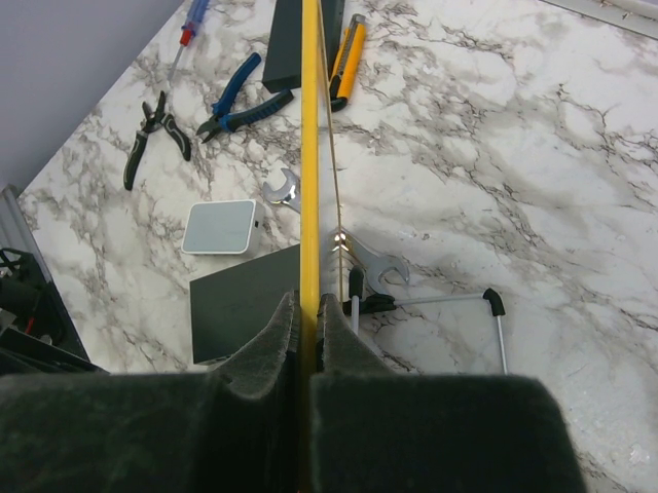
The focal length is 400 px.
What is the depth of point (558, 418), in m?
0.032
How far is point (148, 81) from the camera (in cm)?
69.1
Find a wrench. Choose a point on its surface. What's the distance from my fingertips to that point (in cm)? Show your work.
Where the fingertips would meet: at (316, 302), depth ≈ 14.9 cm
Wrench: at (289, 195), depth ≈ 49.1 cm
Ahead = object depth − fingertip depth = 49.1 − 14.9 = 34.2 cm
Right of the fingertips ≈ -4.6 cm
Down from the fingertips ≈ -8.5 cm
Total distance = √(ahead² + right² + down²) = √(34.2² + (-4.6)² + (-8.5)²) = 35.5 cm
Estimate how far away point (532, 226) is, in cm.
37.7
